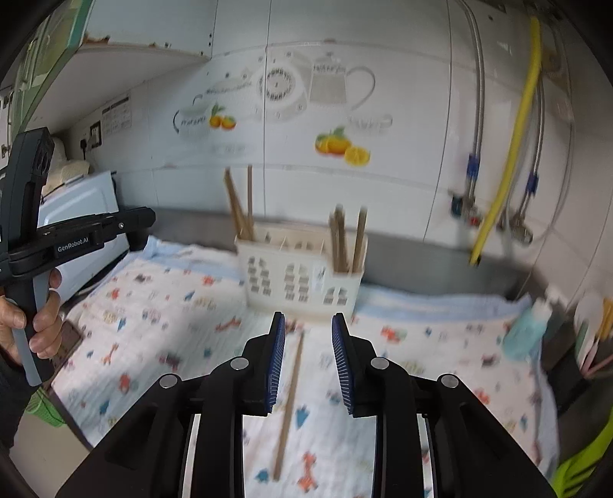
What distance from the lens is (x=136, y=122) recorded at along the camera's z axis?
42.0 centimetres

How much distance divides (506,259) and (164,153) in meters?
0.834

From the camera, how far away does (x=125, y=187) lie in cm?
54.6

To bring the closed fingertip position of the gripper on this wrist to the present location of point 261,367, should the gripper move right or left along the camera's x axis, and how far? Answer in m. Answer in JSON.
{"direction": "left", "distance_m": 0.017}

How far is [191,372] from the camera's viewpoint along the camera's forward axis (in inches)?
11.61

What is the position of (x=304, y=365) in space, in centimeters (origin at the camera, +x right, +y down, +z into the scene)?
(-0.2, 15.4, 32.4)

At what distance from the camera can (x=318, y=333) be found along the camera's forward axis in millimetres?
378

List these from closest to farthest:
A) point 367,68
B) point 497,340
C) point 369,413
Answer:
1. point 369,413
2. point 367,68
3. point 497,340

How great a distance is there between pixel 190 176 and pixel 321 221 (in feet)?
1.061

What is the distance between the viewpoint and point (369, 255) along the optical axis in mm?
453

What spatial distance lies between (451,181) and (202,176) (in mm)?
516

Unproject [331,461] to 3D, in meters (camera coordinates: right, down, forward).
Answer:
(0.030, 0.237, 0.203)

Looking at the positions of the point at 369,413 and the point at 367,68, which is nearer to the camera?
the point at 369,413

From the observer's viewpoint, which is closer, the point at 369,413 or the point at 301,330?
the point at 369,413

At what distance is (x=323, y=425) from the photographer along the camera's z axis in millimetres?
245

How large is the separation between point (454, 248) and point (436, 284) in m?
0.086

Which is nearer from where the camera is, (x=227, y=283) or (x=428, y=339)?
(x=428, y=339)

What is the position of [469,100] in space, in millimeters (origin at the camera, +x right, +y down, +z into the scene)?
(284, -278, 264)

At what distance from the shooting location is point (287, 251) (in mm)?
325

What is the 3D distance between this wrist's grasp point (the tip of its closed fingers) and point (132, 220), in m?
0.175

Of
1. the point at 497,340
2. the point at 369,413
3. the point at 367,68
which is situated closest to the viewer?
the point at 369,413

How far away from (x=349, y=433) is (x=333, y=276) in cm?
22.1

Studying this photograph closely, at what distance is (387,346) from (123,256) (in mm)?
712

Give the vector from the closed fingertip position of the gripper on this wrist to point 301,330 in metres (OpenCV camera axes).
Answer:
(-0.008, 0.079, 0.251)

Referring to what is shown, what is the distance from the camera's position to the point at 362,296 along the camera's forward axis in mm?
451

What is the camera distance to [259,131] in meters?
0.394

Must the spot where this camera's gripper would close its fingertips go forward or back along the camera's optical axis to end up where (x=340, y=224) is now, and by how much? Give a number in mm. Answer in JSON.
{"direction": "forward", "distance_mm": 114}
